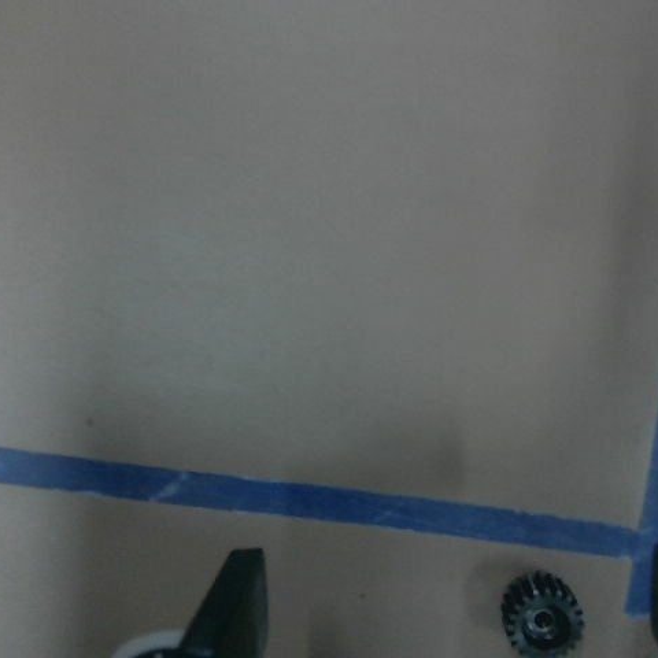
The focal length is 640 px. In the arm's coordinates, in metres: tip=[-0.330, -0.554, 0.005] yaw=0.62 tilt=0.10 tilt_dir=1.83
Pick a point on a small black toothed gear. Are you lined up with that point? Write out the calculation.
Small black toothed gear: pixel (543, 617)
Where the gripper would land: (448, 537)
Offset right in the picture ≈ 0.025 m
Offset up in the picture ≈ -0.022 m
Picture right, in the arm's axes = (cos(yaw), sin(yaw)) = (cos(0.62), sin(0.62)) = (0.814, 0.581)
Picture up, in the arm's axes = (-sin(yaw), cos(yaw)) = (-0.581, 0.814)
Move = offset right × picture right + offset up × picture up = 0.025 × (0.814, 0.581) + (-0.022) × (-0.581, 0.814) = (0.033, -0.003) m
Target = tip + move = (-0.330, -0.554) + (0.033, -0.003) = (-0.297, -0.557) m
Length of the move = √(0.033² + (-0.003)²) = 0.033 m
Lined up (within 0.02 m)? 0.033 ≥ 0.02, so no
